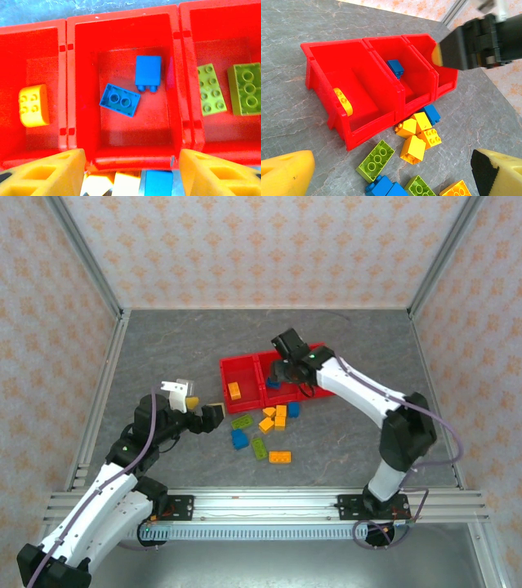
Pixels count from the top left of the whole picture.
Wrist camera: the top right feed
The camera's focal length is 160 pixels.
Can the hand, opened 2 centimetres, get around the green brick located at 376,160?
nope

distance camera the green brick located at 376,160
26.9 centimetres

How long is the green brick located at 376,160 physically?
6.7 centimetres

